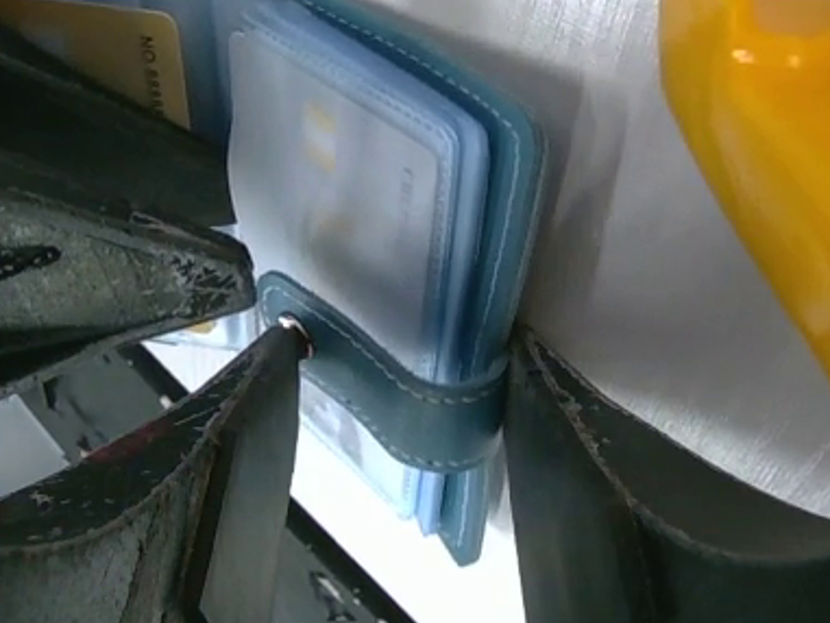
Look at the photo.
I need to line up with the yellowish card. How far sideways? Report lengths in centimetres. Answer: 5 centimetres left.
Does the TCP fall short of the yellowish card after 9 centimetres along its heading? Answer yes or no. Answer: No.
